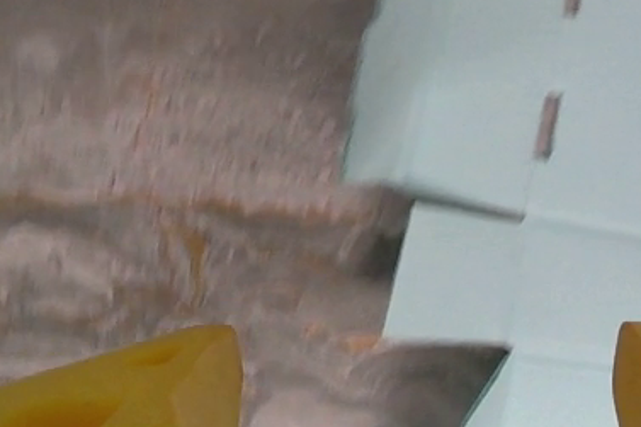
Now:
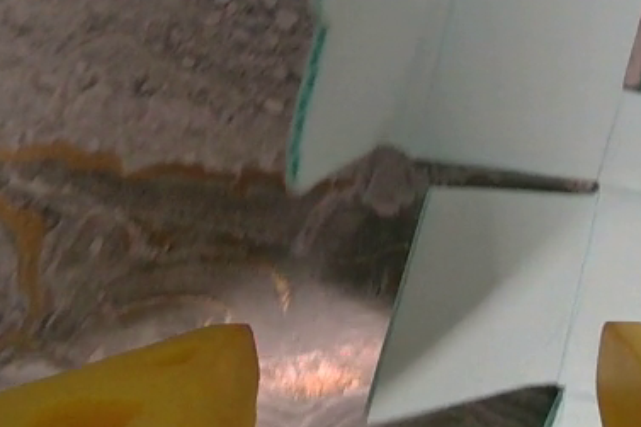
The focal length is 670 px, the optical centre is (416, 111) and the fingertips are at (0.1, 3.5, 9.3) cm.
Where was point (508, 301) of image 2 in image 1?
[468, 287]
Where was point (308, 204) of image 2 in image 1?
[345, 230]
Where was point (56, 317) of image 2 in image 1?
[209, 296]
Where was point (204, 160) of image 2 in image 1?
[287, 204]
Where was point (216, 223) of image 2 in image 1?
[295, 242]
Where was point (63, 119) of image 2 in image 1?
[215, 184]
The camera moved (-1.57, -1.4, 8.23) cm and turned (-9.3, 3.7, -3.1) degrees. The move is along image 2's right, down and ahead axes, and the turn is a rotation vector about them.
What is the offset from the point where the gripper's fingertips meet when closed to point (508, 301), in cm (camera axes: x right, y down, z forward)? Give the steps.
Match in image 1: (468, 287)
Lens distortion: small
Corrected for the turn = (468, 287) rotated by (9.3, -3.7, 3.1) degrees = (417, 176)
Disparity in y = 176 - 301 = -125 px
Pixels from centre = 176 - 111 = 65 px
Depth = (focal length * move down - pixels from centre * move ahead) / disparity = (670 * (-1.4) - 65 * 8.23) / (-125) = (-938 - 534.95) / (-125) = -1472.95 / (-125) = 11.8 cm
Right of the camera = (x - centre x) * depth / focal length = (508 - 416) * 11.8 / 670 = 1.6 cm
Down from the camera = (y - centre y) * depth / focal length = (301 - 111) * 11.8 / 670 = 3.3 cm
Offset = (right, down, depth) - fingertips = (1.6, 3.3, 11.8) - (0.1, 3.5, 9.3) = (1.5, -0.2, 2.5) cm
Would the fingertips close on that exact spot? no
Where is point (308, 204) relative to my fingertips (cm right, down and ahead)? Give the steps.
Match in image 1: (345, 230)
Lens distortion: small
Corrected for the turn = (345, 230) rotated by (9.3, -3.7, 3.1) degrees = (299, 115)
Disparity in y = 115 - 204 = -89 px
Pixels from centre = 115 - 111 = 4 px
Depth = (focal length * move down - pixels from centre * move ahead) / disparity = (670 * (-1.4) - 4 * 8.23) / (-89) = (-938 - 32.92) / (-89) = -970.92 / (-89) = 10.9 cm
Right of the camera = (x - centre x) * depth / focal length = (308 - 416) * 10.9 / 670 = -1.8 cm
Down from the camera = (y - centre y) * depth / focal length = (204 - 111) * 10.9 / 670 = 1.5 cm
Offset = (right, down, depth) - fingertips = (-1.8, 1.5, 10.9) - (0.1, 3.5, 9.3) = (-1.9, -2.0, 1.6) cm
Would the fingertips close on that exact spot? no
